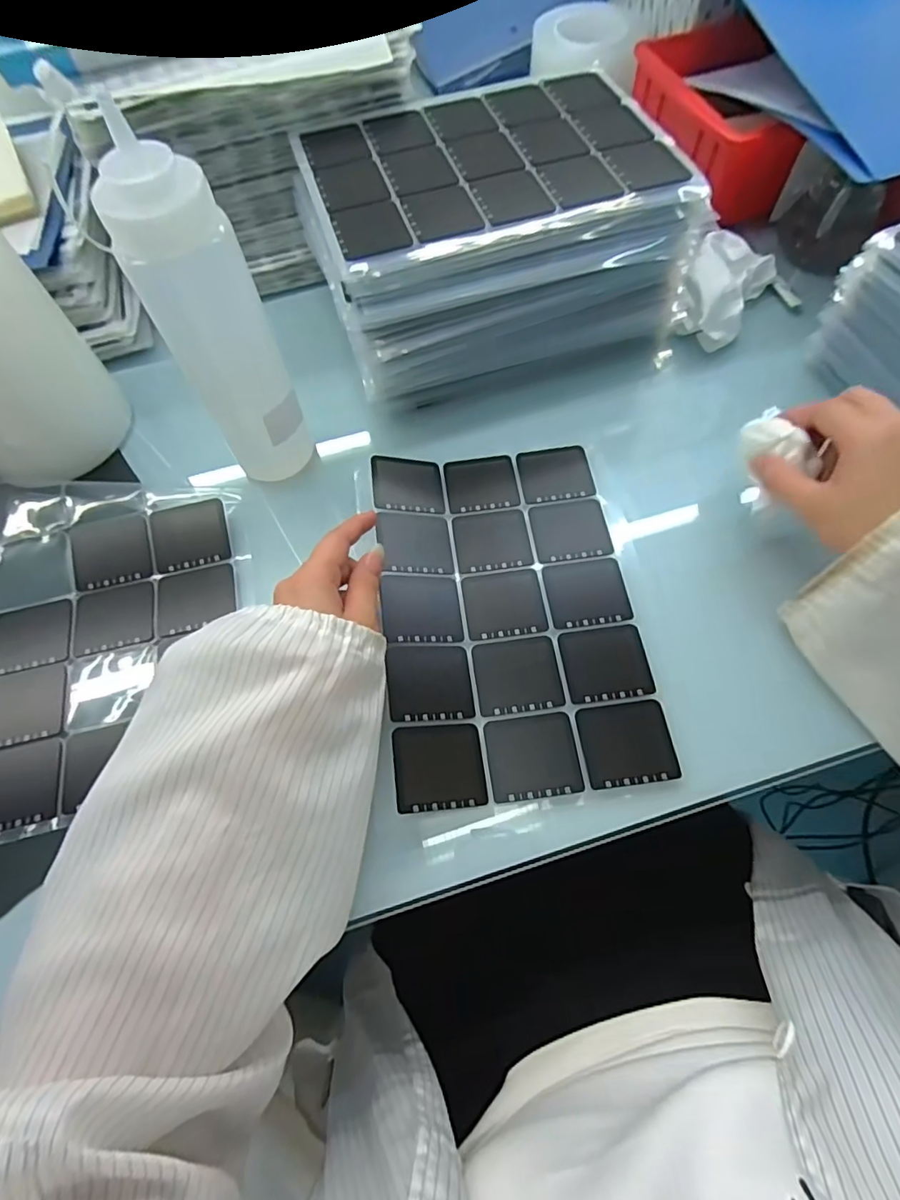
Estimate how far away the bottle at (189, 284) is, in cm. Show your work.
Endpoints: (95, 94), (295, 474)
Actual size ≈ 27.6 cm
Size in pixels = sqrt((295 - 95)^2 + (474 - 94)^2) = 429 px
Focal length ≈ 540 px
Distance from the camera = focal length * actual size / size in pixels = 540 * 27.6 / 429 = 34.7 cm
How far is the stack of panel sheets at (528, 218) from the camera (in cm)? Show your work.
Endpoints: (328, 287), (704, 178)
Actual size ≈ 33.4 cm
Size in pixels = sqrt((704 - 328)^2 + (287 - 178)^2) = 391 px
Distance from the camera = focal length * actual size / size in pixels = 540 * 33.4 / 391 = 46.1 cm
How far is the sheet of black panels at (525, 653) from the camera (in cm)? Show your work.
Endpoints: (525, 453), (525, 801)
Actual size ≈ 24.0 cm
Size in pixels = 801 - 453 = 348 px
Distance from the camera = focal length * actual size / size in pixels = 540 * 24.0 / 348 = 37.2 cm
